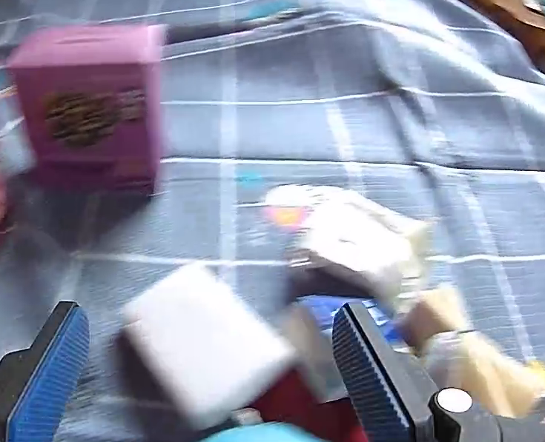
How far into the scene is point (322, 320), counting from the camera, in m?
0.216 m.

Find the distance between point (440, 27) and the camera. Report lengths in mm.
585 mm.

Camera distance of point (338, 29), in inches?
19.4 in.

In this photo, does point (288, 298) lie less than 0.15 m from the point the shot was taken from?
Nope.

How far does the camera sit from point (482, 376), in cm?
21.6 cm.

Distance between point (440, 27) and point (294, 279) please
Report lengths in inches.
19.0 in.

